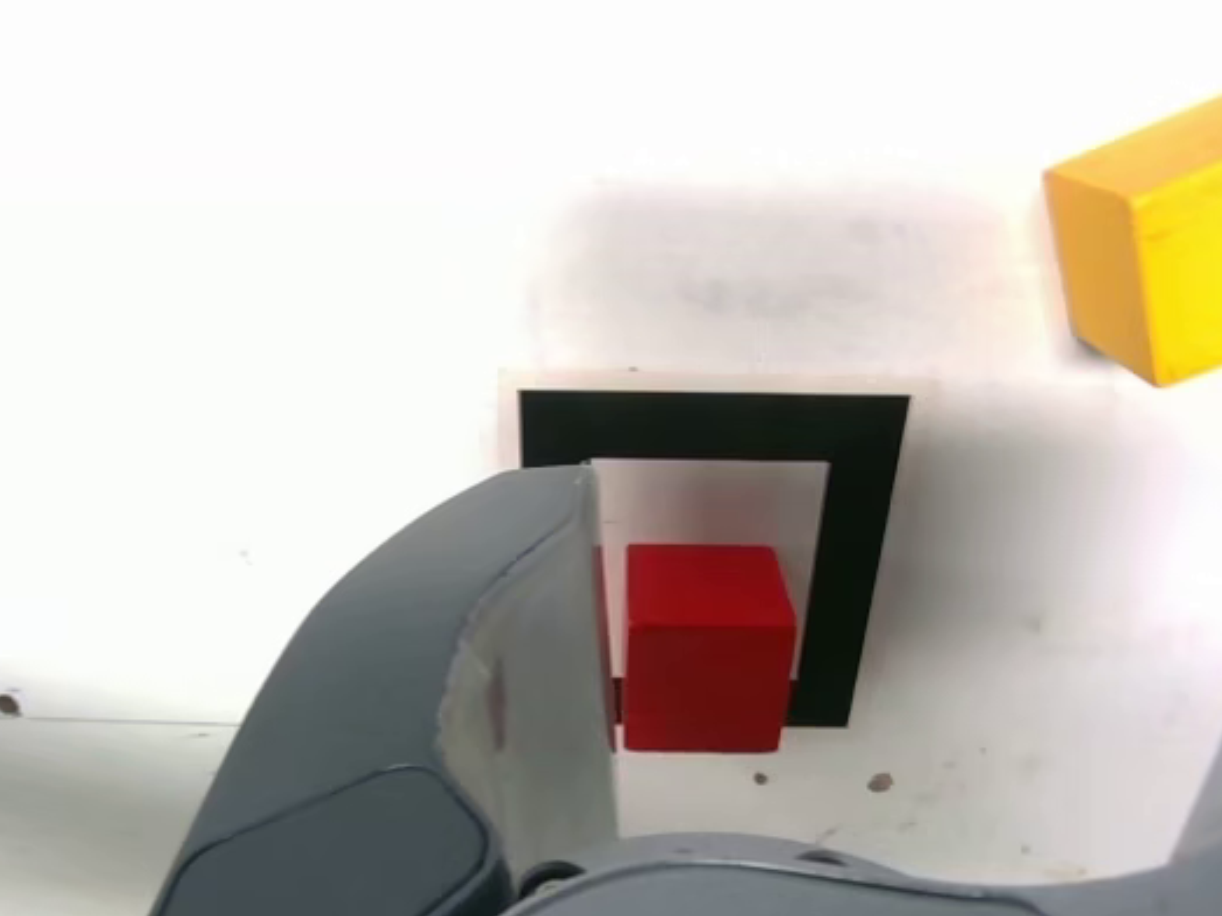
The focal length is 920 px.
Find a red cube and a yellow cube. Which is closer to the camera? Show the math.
Red cube: pixel (709, 648), depth ≈ 21.8 cm
Yellow cube: pixel (1213, 220), depth ≈ 16.5 cm
Comparison: 16.5 < 21.8
Closer to the camera: yellow cube
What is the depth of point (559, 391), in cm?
22.8
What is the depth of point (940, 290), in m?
0.213
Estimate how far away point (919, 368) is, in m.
0.223
